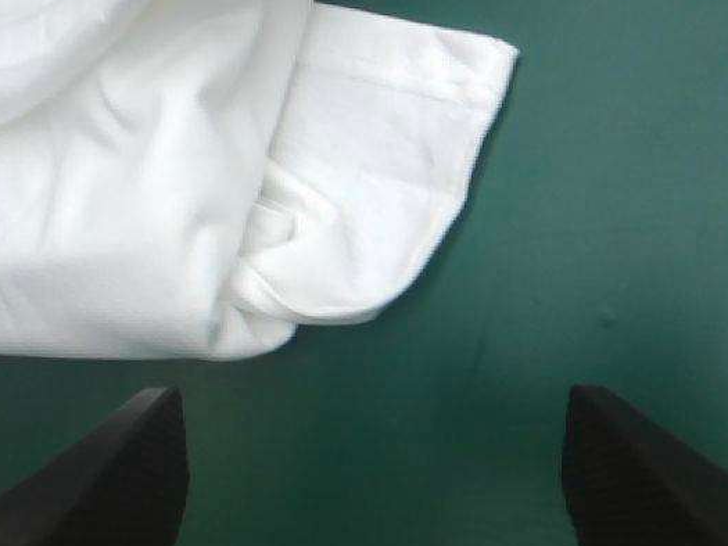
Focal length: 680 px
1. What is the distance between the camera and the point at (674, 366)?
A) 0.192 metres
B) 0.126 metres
A
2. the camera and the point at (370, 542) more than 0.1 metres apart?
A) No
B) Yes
B
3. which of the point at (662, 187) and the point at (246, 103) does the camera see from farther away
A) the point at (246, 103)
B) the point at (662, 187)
A
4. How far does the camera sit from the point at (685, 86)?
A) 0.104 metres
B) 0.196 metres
B
